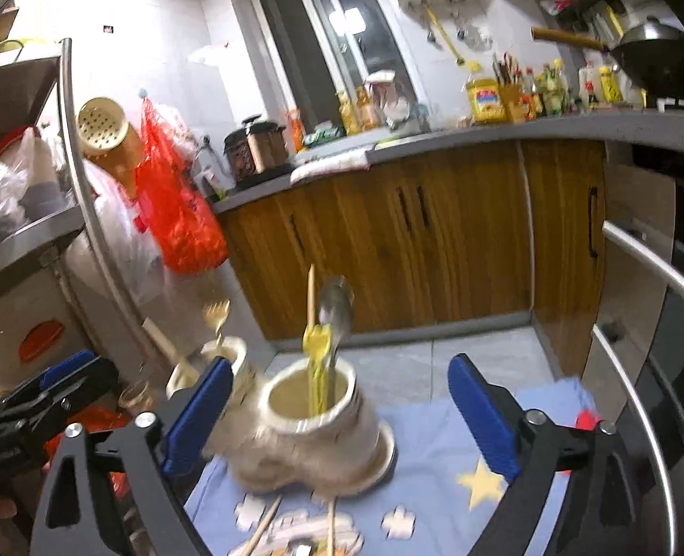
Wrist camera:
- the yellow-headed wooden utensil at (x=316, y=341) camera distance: 244 millimetres
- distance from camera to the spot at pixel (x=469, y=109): 1092 millimetres
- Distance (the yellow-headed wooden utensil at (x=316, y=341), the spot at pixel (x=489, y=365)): 914 millimetres
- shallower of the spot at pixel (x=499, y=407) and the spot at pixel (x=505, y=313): the spot at pixel (x=499, y=407)
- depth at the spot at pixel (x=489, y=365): 916 millimetres
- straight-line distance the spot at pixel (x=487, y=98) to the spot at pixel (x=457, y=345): 1058 millimetres
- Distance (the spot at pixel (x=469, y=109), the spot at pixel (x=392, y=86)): 386 millimetres
